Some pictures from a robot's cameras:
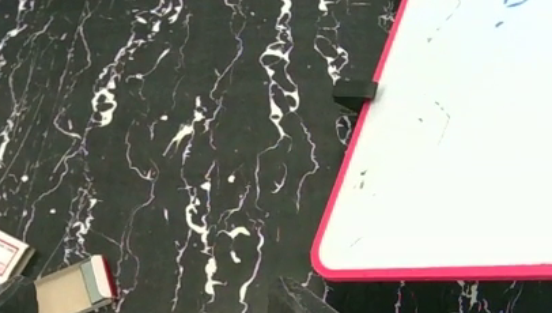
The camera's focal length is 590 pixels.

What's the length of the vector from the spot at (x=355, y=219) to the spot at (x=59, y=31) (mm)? 386 millimetres.
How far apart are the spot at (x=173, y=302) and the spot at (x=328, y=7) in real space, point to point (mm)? 299 millimetres.
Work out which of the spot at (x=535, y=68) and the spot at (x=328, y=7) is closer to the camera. The spot at (x=535, y=68).
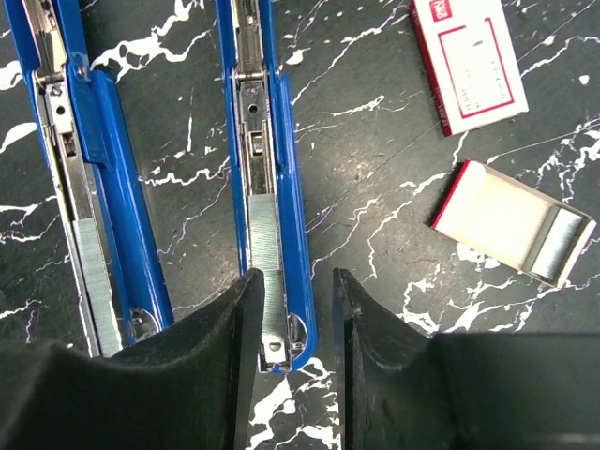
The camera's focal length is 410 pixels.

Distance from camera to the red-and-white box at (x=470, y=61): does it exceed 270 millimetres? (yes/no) No.
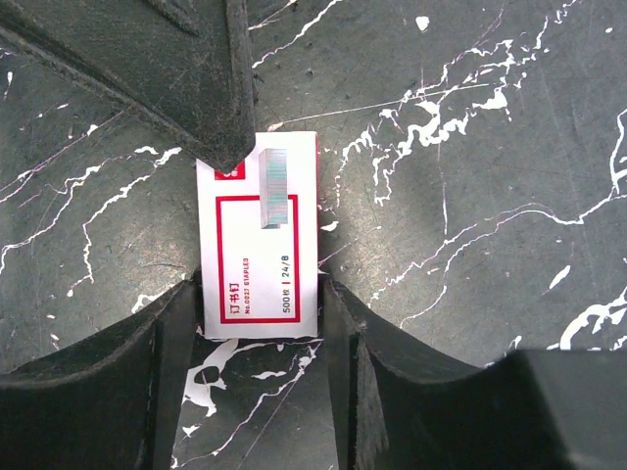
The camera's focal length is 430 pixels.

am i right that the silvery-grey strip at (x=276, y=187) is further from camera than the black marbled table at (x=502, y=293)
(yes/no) No.
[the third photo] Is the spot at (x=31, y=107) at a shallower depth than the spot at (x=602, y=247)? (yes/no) Yes.
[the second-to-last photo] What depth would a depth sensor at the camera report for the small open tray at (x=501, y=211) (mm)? 204 millimetres.
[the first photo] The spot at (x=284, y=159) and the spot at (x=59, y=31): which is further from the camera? The spot at (x=59, y=31).
